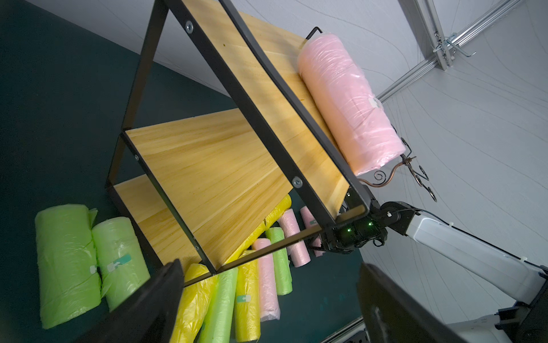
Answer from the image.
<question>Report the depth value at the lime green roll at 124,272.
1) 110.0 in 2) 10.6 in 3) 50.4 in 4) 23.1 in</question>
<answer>2</answer>
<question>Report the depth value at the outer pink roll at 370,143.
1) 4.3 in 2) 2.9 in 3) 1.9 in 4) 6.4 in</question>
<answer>4</answer>
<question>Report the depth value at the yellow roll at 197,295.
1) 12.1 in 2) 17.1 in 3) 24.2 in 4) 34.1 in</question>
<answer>1</answer>
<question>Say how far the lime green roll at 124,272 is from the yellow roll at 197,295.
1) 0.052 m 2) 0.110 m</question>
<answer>2</answer>
